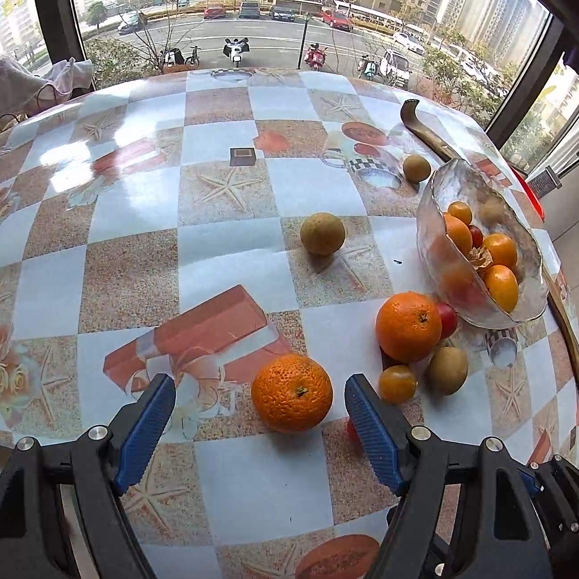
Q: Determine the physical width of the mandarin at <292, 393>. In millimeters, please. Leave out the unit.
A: 35
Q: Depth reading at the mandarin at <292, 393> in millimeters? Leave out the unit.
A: 109
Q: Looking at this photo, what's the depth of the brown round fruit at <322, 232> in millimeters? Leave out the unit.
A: 148
